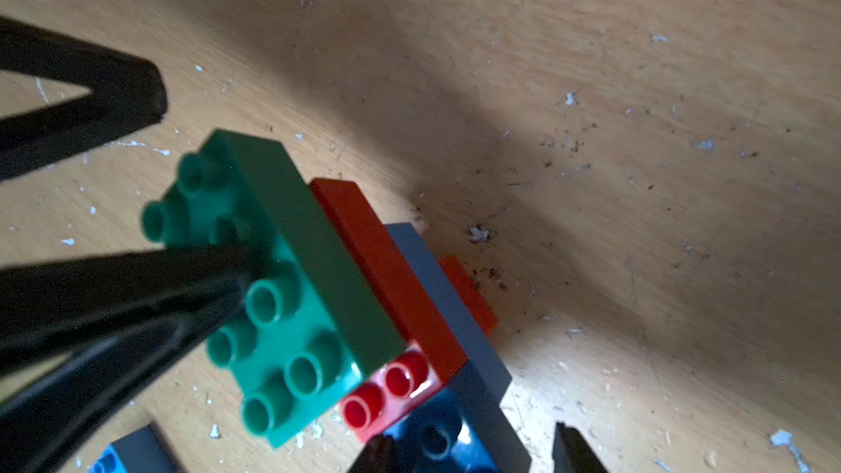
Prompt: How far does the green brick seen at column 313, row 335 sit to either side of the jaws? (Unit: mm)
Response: Left: 34 mm.

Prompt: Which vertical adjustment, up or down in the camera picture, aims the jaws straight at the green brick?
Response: Up.

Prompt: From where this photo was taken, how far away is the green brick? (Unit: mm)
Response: About 84 mm.

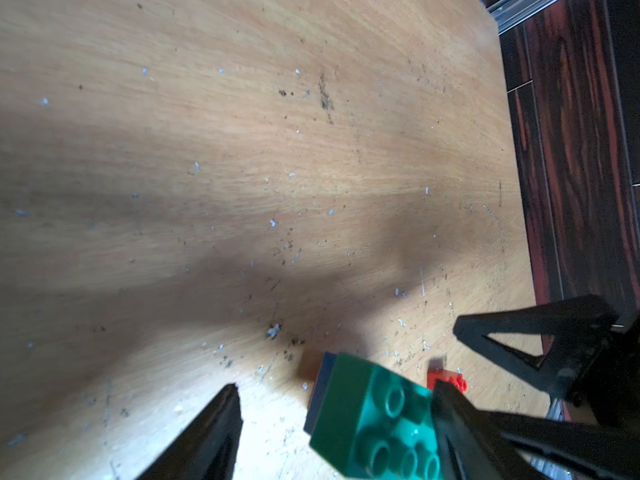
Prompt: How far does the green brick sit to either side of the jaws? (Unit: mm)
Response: Right: 14 mm.

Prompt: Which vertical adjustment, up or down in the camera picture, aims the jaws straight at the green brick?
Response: Down.

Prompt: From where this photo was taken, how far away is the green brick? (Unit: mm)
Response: About 97 mm.

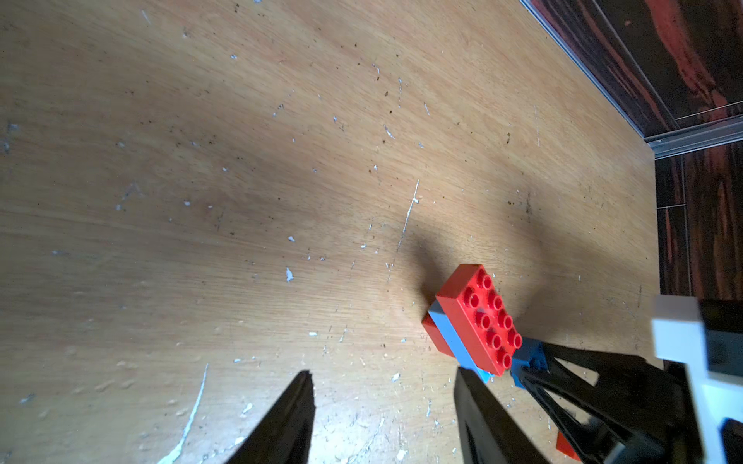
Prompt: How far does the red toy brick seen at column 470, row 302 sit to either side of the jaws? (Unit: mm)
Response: Right: 55 mm.

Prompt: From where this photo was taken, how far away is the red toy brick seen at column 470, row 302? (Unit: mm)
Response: About 158 mm.

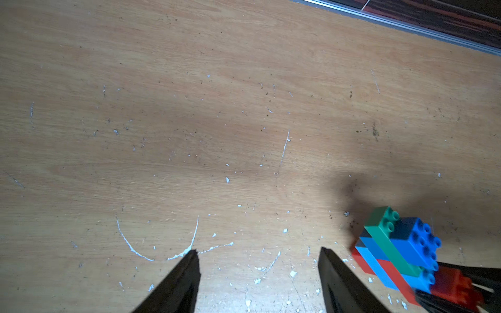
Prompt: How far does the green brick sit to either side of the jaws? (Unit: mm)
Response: Right: 133 mm.

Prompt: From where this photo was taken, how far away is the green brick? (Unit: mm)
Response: About 189 mm.

